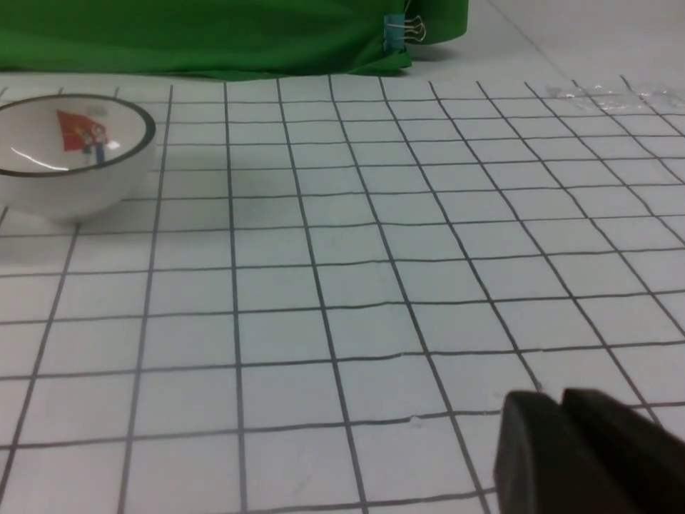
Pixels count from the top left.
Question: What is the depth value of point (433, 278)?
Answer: Close to 38.5 centimeters.

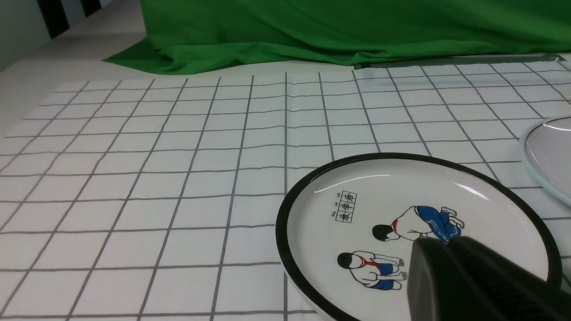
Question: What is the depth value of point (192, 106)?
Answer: Close to 49.9 centimeters.

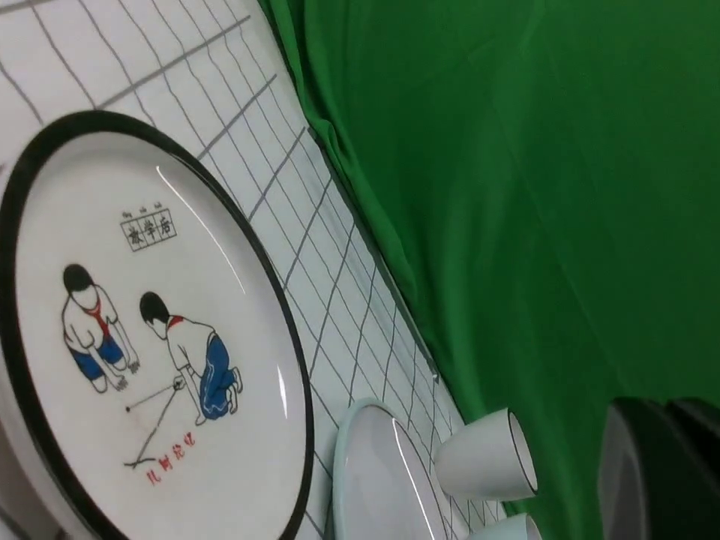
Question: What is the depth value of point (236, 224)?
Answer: Close to 33.6 centimeters.

